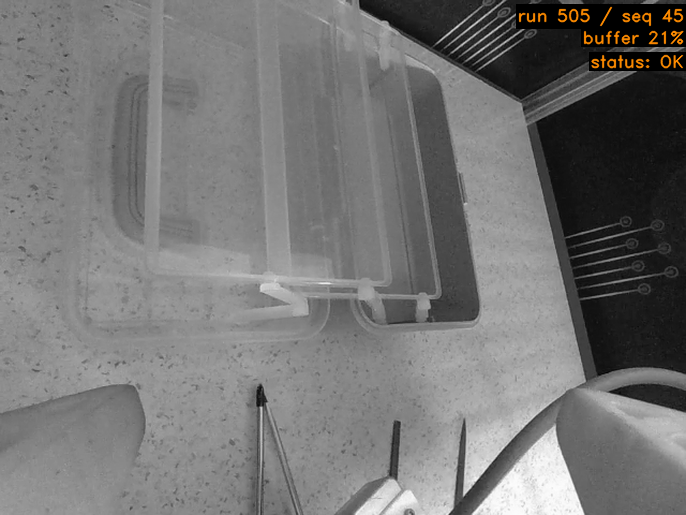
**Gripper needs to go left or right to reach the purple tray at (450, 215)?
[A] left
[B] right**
[B]

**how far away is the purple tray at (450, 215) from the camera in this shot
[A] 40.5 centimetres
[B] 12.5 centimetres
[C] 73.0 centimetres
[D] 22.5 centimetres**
[A]

